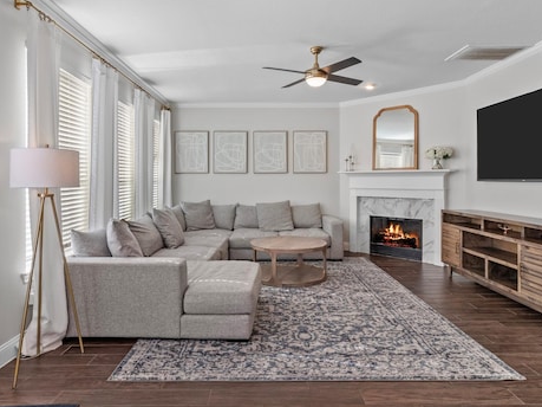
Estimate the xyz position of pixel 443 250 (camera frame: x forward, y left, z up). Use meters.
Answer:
(5.00, -2.31, -0.62)

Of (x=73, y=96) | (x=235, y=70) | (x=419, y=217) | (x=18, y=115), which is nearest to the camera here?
(x=18, y=115)

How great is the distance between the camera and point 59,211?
2985 mm

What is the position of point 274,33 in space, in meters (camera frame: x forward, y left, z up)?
(3.49, -0.03, 1.65)

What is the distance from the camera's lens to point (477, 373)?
98.3 inches

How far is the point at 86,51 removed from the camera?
361 centimetres

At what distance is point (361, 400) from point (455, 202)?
4.17 m

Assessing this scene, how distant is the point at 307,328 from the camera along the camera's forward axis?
321 centimetres

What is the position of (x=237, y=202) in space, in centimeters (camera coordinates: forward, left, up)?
(678, 62, 2)

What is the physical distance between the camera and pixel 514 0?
2.95 metres

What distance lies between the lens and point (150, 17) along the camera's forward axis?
10.3ft

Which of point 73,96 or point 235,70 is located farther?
point 235,70

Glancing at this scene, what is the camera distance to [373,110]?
6286 mm

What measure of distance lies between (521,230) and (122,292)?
3.81 meters

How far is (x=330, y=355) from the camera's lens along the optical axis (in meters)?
2.74

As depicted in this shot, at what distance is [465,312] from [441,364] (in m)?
1.28

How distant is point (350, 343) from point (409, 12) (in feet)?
9.17

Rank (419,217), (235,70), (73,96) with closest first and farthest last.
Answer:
(73,96) → (235,70) → (419,217)

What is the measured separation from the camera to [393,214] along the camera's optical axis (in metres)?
6.21

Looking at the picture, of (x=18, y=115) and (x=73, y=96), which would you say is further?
(x=73, y=96)

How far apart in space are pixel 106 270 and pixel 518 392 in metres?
2.95

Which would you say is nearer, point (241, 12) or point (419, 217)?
point (241, 12)

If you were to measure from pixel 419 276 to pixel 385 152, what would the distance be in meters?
2.18
